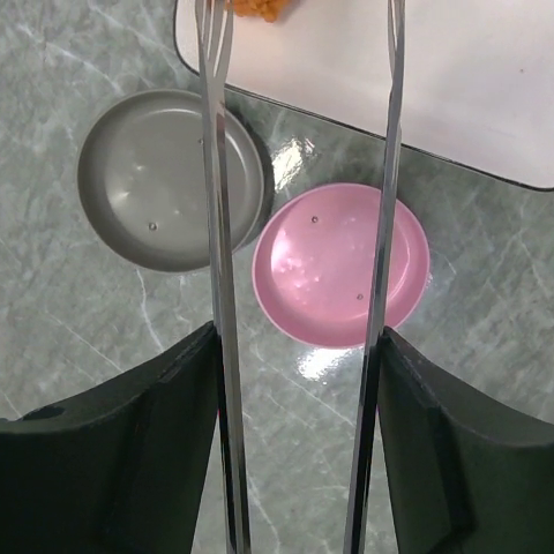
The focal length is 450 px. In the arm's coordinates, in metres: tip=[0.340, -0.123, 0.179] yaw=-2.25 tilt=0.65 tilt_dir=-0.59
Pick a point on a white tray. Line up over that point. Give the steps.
White tray: at (516, 81)
Going straight down, the gripper lands at: (327, 252)
Gap right in the image ~ 0.112 m
Gap up in the image ~ 0.107 m
Image right, in the arm's axes = (cos(yaw), sin(yaw)) = (cos(-2.25), sin(-2.25)) = (-0.628, -0.778)
Image up, in the arm's axes = (-sin(yaw), cos(yaw)) = (0.778, -0.628)
Move = gap right * image right + gap up * image up = 0.112 * (-0.628, -0.778) + 0.107 * (0.778, -0.628) = (0.013, -0.154) m
Goal = tip + move = (0.340, -0.123) + (0.013, -0.154) = (0.353, -0.277) m
Length of the move = sqrt(0.013**2 + (-0.154)**2) = 0.155 m
Lined up already (within 0.02 m)? 0.155 >= 0.02, so no
